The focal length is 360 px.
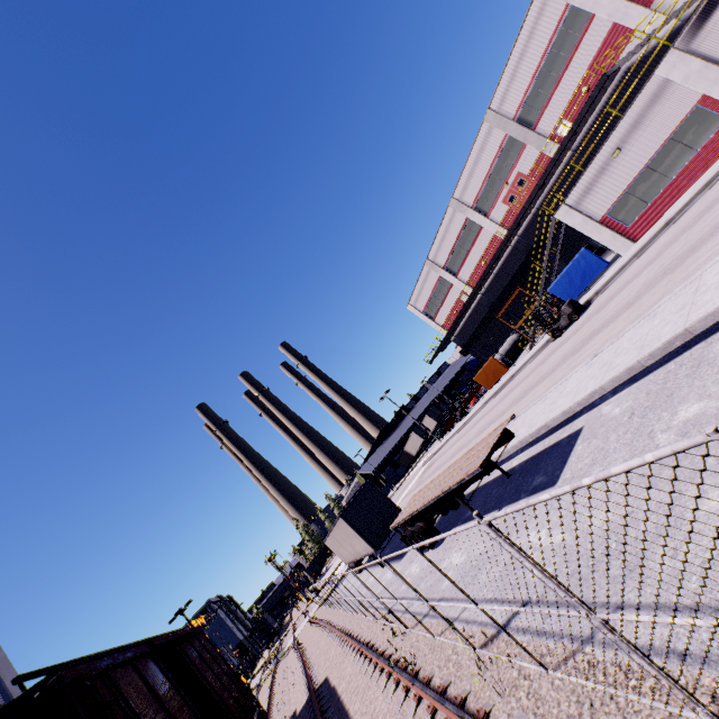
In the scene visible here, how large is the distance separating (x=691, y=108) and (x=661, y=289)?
12.9m

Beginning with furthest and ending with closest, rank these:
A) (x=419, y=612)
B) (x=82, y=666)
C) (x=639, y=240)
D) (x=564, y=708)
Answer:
(x=639, y=240), (x=419, y=612), (x=82, y=666), (x=564, y=708)

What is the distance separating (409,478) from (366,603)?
139 feet

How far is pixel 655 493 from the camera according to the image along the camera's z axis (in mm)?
5543

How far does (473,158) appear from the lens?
33000mm

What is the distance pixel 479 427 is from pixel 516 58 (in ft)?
91.1

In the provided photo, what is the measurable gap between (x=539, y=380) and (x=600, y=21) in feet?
78.2

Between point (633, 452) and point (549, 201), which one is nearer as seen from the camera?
point (633, 452)

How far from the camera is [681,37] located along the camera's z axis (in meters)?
16.4

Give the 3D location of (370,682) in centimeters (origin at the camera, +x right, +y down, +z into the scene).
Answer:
(27, 818, 911)

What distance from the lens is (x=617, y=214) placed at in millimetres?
21906

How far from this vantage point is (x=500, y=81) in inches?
1114

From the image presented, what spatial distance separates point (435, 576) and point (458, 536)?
69.3 inches

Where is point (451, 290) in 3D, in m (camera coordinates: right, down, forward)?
(11.11, -8.38, 43.62)

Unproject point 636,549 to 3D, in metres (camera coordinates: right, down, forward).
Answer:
(3.89, 2.68, 5.05)

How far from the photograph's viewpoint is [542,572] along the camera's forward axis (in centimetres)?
293

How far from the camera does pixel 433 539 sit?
163 inches

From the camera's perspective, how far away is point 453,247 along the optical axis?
39.9m

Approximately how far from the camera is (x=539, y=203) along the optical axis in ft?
104

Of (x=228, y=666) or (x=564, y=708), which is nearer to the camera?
(x=564, y=708)

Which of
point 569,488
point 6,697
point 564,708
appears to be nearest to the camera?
point 569,488

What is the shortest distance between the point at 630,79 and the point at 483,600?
32438 mm

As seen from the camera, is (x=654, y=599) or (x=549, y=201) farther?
(x=549, y=201)
